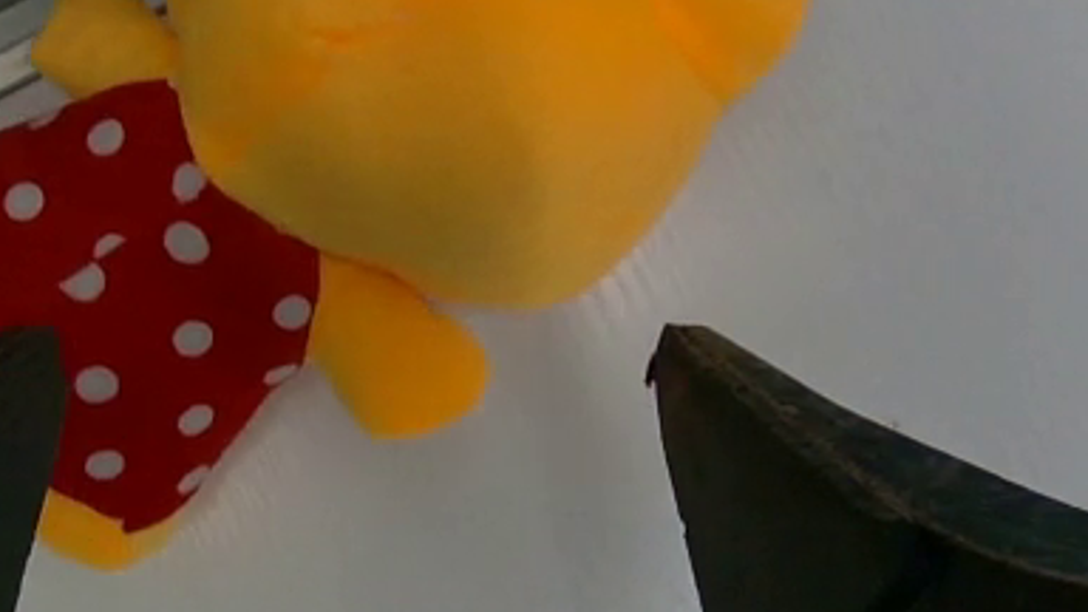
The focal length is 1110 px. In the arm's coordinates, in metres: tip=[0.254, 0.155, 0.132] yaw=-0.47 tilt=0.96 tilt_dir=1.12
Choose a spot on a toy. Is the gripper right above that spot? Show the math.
Toy: pixel (429, 83)
Going straight down, the gripper lands at: (383, 336)
Offset right in the picture ≈ 0.010 m
Offset up in the picture ≈ 0.044 m
Picture right, in the arm's axes = (cos(yaw), sin(yaw)) = (cos(-0.47), sin(-0.47)) = (0.892, -0.453)
Picture up, in the arm's axes = (-sin(yaw), cos(yaw)) = (0.453, 0.892)
Move = offset right * picture right + offset up * picture up = 0.010 * (0.892, -0.453) + 0.044 * (0.453, 0.892) = (0.029, 0.035) m
New position = tip + move = (0.254, 0.155) + (0.029, 0.035) = (0.283, 0.190) m
Length of the move = sqrt(0.029^2 + 0.035^2) = 0.045 m
Lined up (within 0.02 m)? 0.045 >= 0.02, so no
